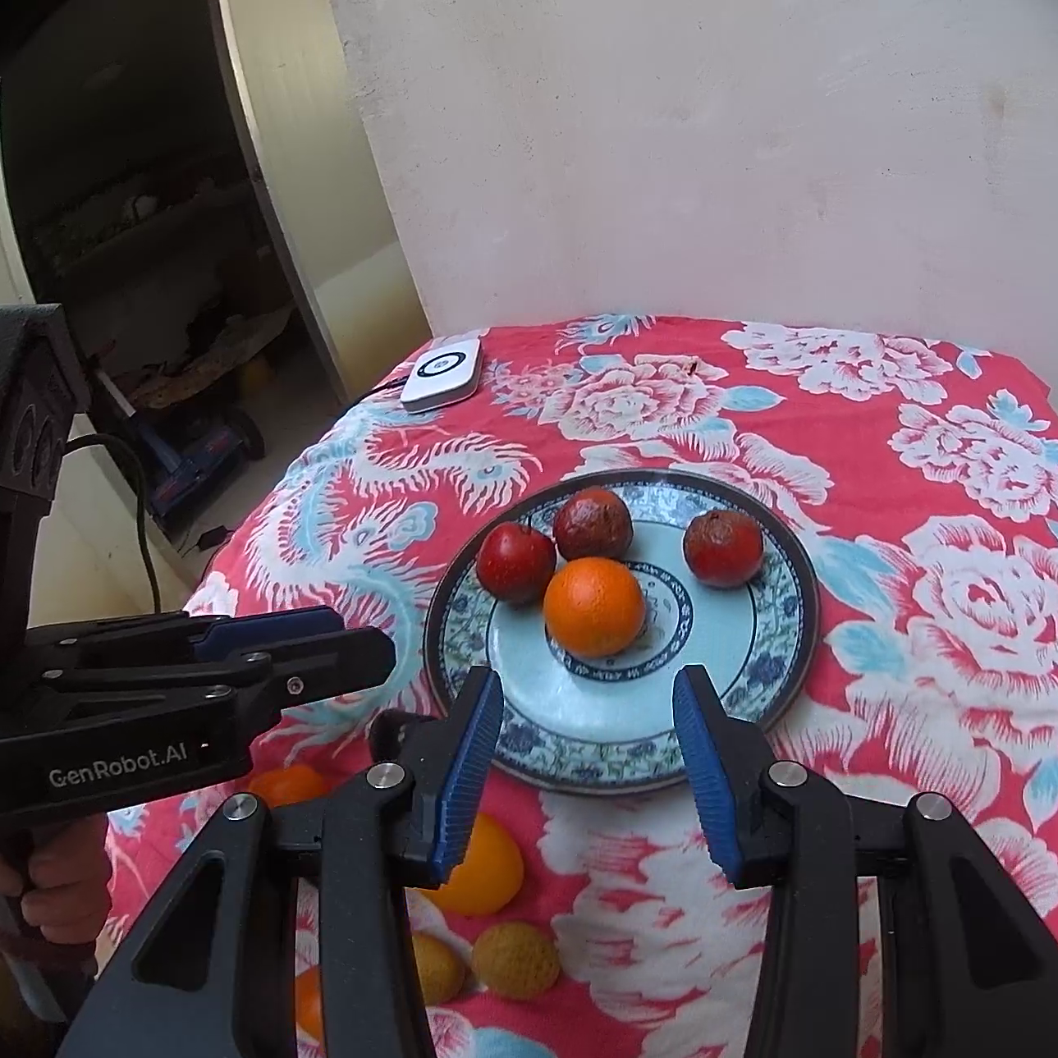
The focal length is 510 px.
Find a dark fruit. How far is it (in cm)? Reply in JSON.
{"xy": [723, 540], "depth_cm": 17.3}
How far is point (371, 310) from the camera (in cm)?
135.5
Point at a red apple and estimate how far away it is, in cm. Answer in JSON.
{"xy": [518, 558], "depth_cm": 18.7}
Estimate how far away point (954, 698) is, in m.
0.138
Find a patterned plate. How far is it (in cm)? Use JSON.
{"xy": [582, 725], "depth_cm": 16.3}
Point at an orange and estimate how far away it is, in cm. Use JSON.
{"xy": [591, 599], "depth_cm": 16.1}
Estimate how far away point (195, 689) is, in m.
0.084
